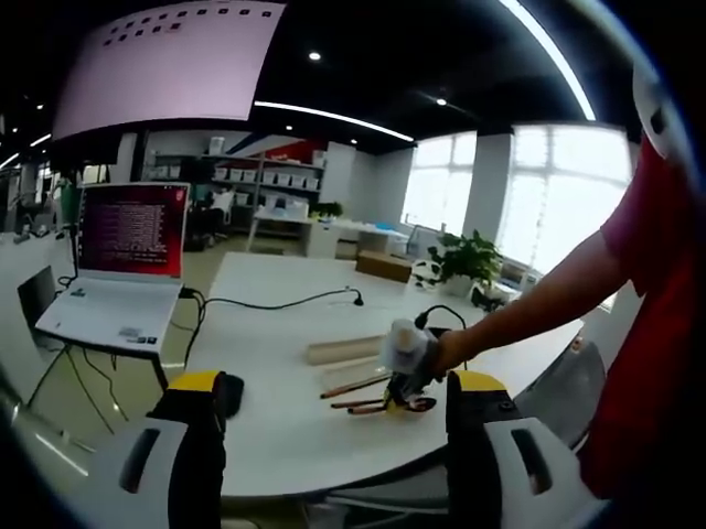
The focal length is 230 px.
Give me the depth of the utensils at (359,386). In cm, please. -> 45.2 cm
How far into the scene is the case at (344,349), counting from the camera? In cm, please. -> 55.6 cm
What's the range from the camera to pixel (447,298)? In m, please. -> 1.112 m
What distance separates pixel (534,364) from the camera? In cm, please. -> 56.8 cm
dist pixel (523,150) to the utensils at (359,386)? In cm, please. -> 339.8 cm
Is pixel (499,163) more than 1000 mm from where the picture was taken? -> yes
